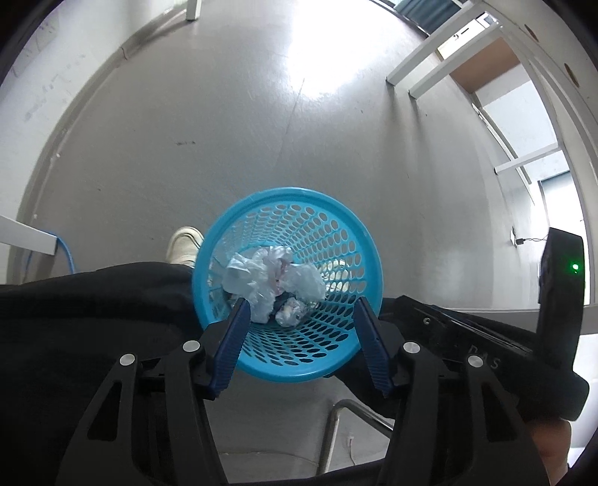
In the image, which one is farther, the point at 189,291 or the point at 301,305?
the point at 301,305

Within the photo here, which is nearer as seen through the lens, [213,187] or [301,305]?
[301,305]

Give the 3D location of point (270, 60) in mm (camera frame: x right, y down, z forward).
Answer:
(-121, -704, 651)

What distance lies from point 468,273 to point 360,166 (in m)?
0.722

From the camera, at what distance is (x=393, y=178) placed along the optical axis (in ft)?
2.465

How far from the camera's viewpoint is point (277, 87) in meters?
0.639

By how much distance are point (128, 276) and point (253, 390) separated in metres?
0.452

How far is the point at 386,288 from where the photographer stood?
2.197 ft

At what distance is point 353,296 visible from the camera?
383 mm

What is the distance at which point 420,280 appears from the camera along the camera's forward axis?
0.732 meters

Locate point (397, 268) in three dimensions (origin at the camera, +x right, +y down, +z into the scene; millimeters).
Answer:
(310, 70, 698)

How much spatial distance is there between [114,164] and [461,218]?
1346mm

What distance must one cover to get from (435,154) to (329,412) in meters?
1.138

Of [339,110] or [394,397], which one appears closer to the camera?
[394,397]

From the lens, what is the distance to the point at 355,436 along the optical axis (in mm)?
538

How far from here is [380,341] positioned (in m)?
0.087

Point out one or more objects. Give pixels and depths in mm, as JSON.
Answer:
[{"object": "crumpled trash", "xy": [273, 275], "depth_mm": 458}, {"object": "shoe", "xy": [184, 246], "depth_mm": 429}, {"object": "blue basket", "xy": [368, 261], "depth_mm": 355}]

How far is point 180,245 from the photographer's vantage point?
0.429m
